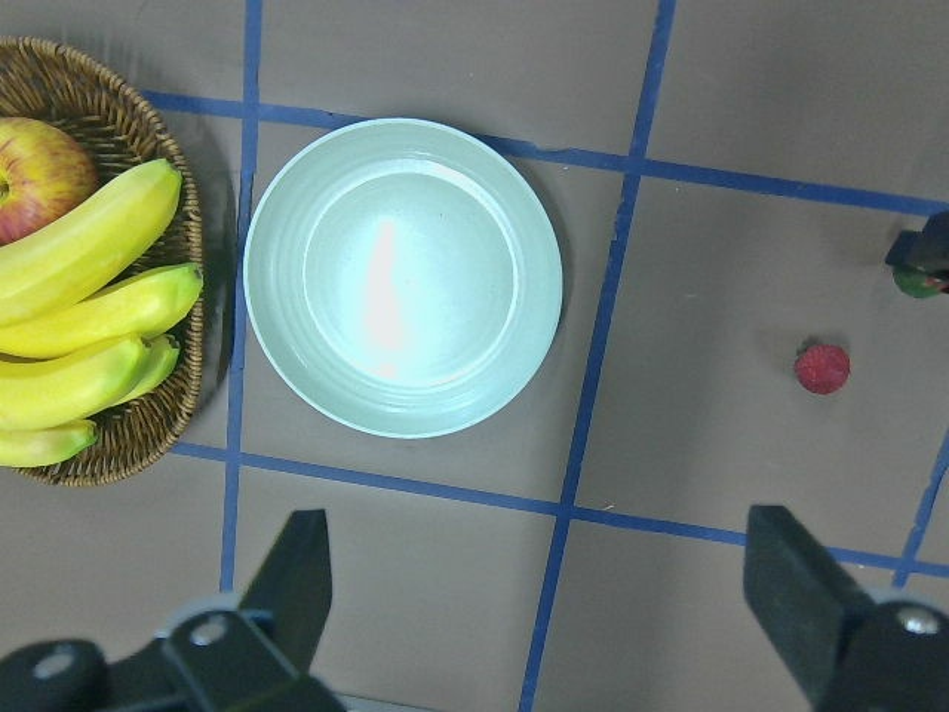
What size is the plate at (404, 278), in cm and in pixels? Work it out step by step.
True size ≈ 19.6 cm
Edge pixels: (243, 278), (561, 278)
Size in the image = 561 − 243 = 318 px
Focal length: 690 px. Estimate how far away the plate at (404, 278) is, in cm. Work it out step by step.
Depth = focal length × true size / size in the image = 690 × 19.6 / 318 = 42.5 cm
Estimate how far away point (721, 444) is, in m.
0.466
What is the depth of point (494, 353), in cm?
44.7
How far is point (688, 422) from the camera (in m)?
0.463
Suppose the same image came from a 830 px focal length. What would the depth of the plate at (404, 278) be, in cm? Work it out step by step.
Depth = focal length × true size / size in the image = 830 × 19.6 / 318 = 51.2 cm
